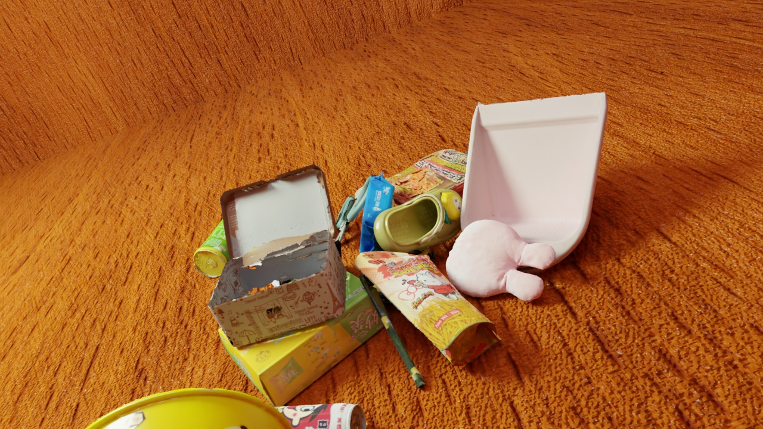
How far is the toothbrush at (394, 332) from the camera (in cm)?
74.0
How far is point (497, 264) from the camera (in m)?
0.772
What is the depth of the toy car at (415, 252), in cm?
88.9
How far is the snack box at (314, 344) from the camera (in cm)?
82.1
